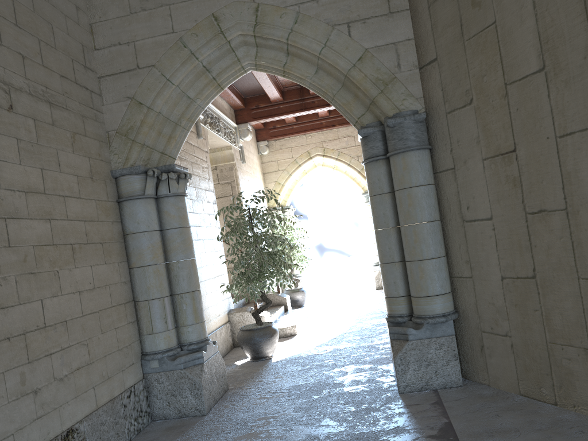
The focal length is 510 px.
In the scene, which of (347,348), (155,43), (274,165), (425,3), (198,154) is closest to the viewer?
(425,3)

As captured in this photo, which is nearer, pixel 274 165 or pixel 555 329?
pixel 555 329

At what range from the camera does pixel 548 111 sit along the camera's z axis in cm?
244

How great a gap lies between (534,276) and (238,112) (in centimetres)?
579

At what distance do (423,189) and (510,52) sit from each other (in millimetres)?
918

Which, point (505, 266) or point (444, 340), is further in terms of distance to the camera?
point (444, 340)

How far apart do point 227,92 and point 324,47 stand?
369cm

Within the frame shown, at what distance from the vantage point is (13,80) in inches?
102

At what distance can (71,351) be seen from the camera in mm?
2718

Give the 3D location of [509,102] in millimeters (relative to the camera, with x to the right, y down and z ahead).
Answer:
(1123, -740, 2656)

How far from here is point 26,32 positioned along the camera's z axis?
276 centimetres

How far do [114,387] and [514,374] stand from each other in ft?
7.75

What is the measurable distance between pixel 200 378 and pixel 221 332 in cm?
185

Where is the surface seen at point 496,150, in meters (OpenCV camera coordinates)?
(1.11, -0.51, 2.78)

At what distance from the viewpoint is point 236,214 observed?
7.24m

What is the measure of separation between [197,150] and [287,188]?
3881 mm

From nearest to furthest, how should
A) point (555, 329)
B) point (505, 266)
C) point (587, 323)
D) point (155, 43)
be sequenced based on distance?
point (587, 323), point (555, 329), point (505, 266), point (155, 43)

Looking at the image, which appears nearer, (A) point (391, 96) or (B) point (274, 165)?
(A) point (391, 96)

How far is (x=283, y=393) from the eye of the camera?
366cm

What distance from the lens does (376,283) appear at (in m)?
8.99

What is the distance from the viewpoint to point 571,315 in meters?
2.49

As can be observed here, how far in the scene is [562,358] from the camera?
8.46ft

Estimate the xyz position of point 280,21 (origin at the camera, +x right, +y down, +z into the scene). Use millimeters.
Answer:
(-88, -1451, 3314)
